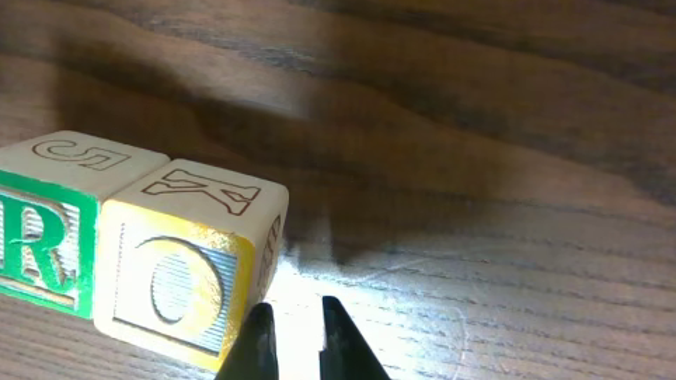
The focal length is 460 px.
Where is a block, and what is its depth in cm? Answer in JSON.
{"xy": [38, 184], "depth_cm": 8.4}
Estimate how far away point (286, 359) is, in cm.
11.8
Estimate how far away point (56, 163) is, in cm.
9.1
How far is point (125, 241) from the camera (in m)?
0.083
